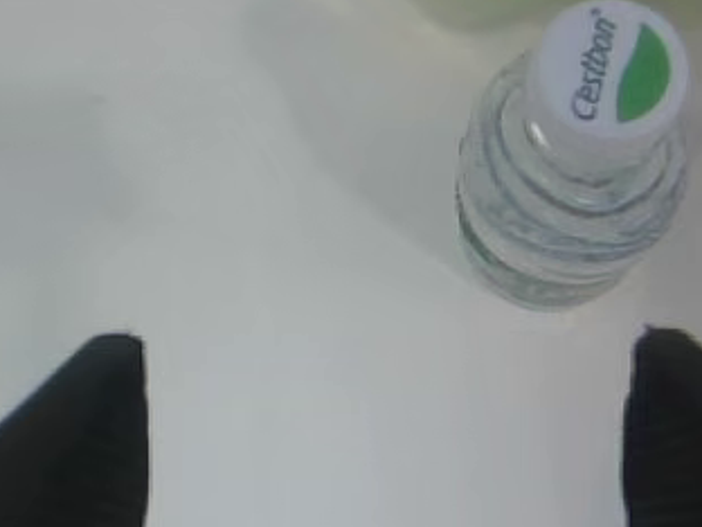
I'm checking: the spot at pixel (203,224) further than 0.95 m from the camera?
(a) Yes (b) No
b
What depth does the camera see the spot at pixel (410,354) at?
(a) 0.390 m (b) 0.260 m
a
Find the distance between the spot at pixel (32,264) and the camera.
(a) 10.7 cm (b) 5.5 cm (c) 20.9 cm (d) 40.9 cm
d
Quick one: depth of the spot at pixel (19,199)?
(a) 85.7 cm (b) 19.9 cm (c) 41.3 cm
c
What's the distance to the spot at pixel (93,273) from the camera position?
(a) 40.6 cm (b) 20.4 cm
a
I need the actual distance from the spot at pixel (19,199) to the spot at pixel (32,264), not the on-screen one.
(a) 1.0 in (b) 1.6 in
a
